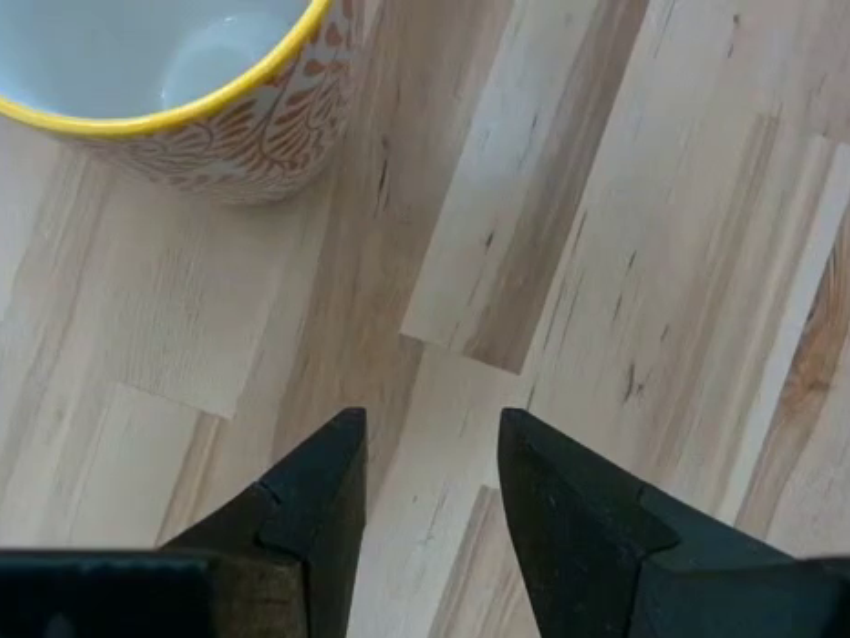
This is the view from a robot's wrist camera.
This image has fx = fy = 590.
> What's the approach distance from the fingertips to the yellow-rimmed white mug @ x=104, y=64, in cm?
9.3 centimeters
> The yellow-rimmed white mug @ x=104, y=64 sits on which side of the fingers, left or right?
left
